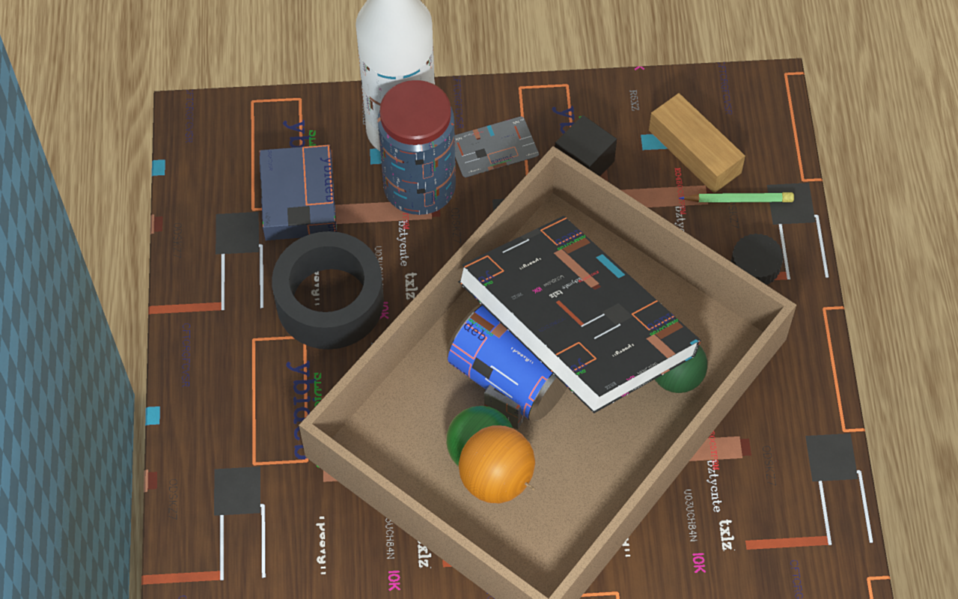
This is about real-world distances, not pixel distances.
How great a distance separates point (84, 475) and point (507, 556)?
730 millimetres

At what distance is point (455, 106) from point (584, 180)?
7.96 inches

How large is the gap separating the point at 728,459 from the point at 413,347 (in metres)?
0.335

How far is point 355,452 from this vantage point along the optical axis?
6.211ft

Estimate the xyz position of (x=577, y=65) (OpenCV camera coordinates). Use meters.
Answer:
(0.157, -0.372, 3.057)

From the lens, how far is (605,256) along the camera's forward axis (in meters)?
1.917

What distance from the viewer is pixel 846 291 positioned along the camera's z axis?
2.861 m

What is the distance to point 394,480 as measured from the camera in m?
1.879

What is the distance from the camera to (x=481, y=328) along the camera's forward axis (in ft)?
6.151

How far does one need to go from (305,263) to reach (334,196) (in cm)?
9.5

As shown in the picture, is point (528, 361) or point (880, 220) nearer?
point (528, 361)

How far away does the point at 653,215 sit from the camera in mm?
1937

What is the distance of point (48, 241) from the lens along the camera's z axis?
2211 millimetres

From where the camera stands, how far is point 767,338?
1.871 meters

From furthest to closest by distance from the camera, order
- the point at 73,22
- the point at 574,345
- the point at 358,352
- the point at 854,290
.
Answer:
the point at 73,22, the point at 854,290, the point at 358,352, the point at 574,345

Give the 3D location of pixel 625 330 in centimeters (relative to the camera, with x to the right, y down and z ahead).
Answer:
(14.1, 3.0, 184.9)

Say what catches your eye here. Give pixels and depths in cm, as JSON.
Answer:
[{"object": "cap", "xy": [758, 257], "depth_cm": 197.6}, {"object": "box", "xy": [297, 192], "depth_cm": 200.6}]
